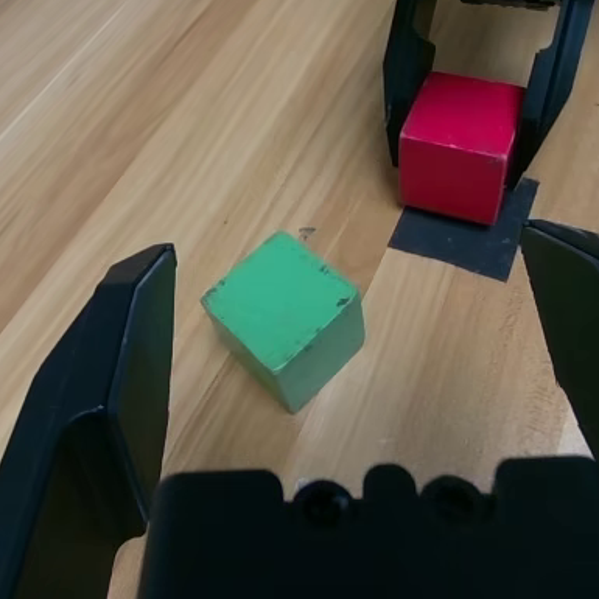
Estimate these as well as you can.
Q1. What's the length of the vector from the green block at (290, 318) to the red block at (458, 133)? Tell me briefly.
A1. Around 9.3 cm, point to point.

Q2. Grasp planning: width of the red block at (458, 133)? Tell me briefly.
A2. Maybe 3.9 cm.

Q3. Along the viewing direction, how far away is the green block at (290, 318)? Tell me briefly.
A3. Roughly 20.3 cm.

